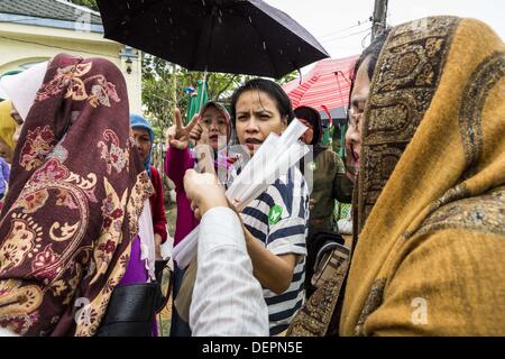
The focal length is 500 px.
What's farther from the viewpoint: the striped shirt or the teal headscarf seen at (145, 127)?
teal headscarf
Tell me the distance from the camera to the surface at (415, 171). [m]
1.05
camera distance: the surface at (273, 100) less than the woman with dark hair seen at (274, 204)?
no
